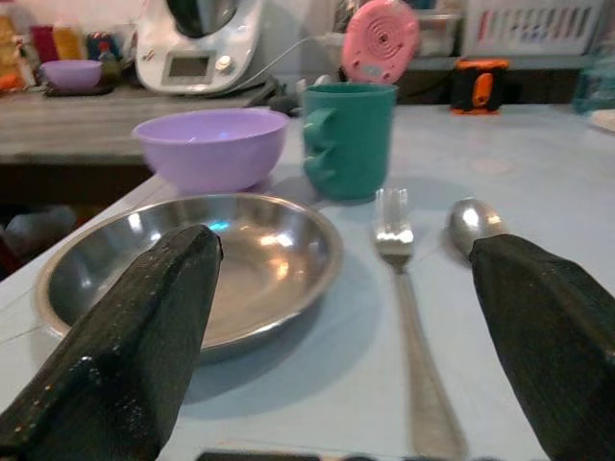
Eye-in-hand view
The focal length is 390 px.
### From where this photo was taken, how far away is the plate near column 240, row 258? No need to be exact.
261 millimetres.

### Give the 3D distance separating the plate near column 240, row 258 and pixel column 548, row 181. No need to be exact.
322 millimetres.

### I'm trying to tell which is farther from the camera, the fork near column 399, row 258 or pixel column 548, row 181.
Pixel column 548, row 181.

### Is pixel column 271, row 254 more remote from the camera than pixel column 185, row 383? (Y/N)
Y.

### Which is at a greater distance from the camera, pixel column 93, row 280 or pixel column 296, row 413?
Pixel column 93, row 280.

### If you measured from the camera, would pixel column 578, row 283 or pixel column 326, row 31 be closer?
Pixel column 578, row 283.

